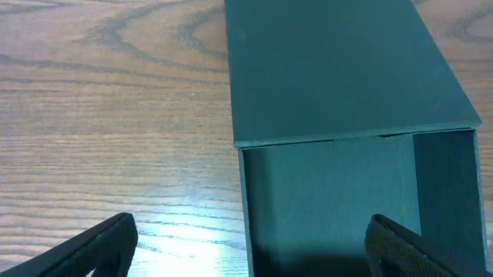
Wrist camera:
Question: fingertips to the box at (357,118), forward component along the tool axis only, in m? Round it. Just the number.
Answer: 0.12

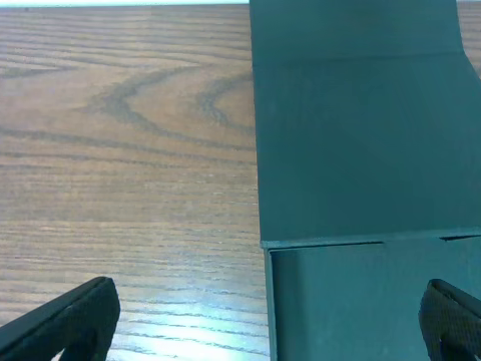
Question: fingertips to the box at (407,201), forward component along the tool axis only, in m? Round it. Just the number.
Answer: 0.12

